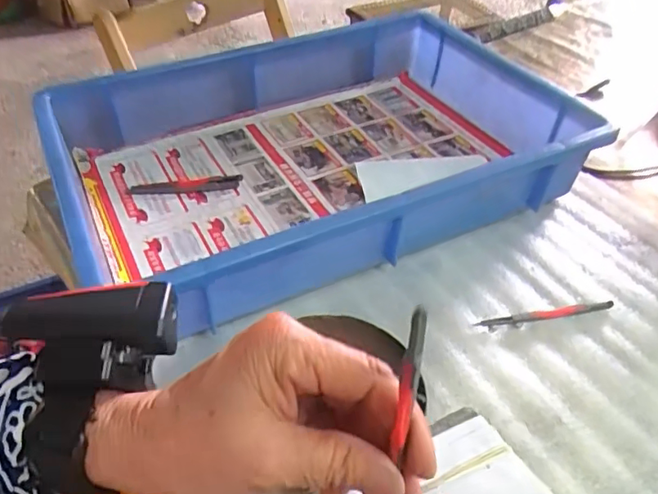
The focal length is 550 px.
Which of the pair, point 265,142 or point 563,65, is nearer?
point 265,142

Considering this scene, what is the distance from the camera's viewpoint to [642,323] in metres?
0.409

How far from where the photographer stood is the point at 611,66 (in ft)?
2.390

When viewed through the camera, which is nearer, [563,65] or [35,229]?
[35,229]

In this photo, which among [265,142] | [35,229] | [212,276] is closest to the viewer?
[212,276]

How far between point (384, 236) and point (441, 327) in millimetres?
76

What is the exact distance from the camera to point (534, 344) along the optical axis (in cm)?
39.5

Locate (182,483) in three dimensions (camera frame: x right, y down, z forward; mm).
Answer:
(-55, 88, 204)

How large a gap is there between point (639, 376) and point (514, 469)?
15.8 cm

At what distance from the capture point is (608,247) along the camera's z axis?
0.472 m

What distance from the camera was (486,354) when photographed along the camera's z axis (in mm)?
384

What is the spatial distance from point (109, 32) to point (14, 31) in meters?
1.139

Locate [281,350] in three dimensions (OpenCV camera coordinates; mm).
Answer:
(-18, 39, 210)

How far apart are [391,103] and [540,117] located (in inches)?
6.53

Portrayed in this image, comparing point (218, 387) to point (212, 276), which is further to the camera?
point (212, 276)

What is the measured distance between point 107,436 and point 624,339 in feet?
1.140

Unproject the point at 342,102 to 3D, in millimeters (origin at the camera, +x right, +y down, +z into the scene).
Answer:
(15, -162, 618)

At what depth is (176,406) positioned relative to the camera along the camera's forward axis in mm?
206

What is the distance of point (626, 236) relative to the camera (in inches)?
18.96

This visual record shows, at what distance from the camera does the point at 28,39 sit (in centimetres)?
176.4

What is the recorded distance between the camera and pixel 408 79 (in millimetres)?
667

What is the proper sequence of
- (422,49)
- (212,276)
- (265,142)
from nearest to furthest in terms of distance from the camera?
(212,276)
(265,142)
(422,49)

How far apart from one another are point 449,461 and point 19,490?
191mm
